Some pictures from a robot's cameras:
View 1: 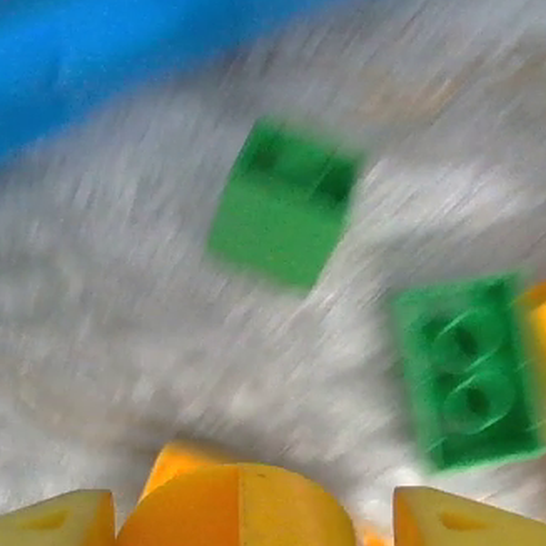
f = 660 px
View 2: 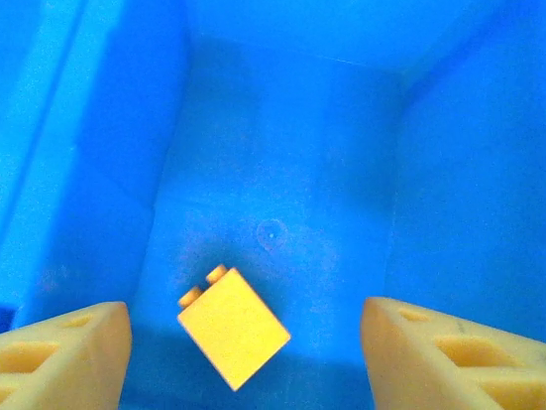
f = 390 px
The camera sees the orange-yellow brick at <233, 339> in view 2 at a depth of 0.161 metres.
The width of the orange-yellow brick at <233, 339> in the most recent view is 0.039 metres.
